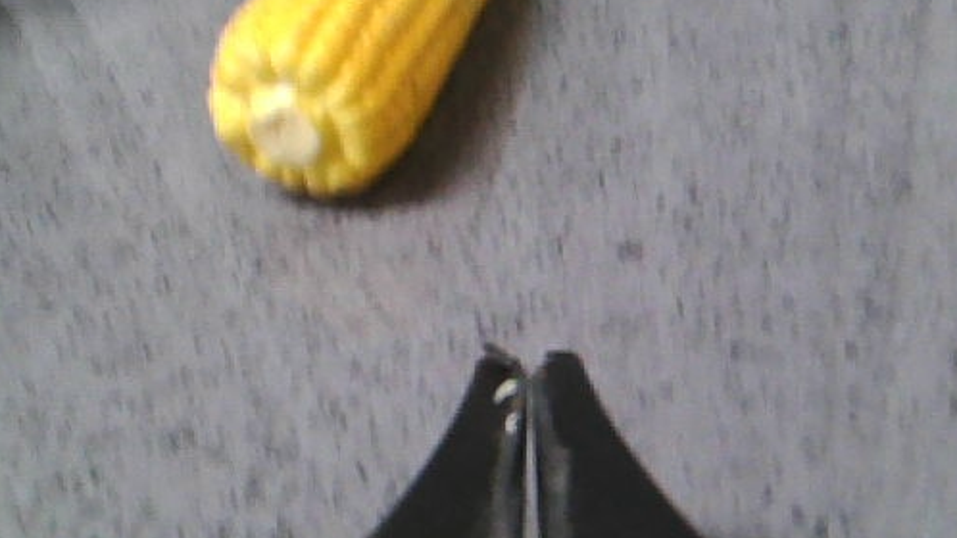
Input: How much reach is still needed along the approach axis to get level with the corn?
Output: 10.5 cm forward.
Input: Looking down from my wrist, is the corn off to my left?
Output: yes
Input: How much do I need to move up or down, in my own frame, to center the gripper on the corn?
Output: Offset is 2.0 cm up.
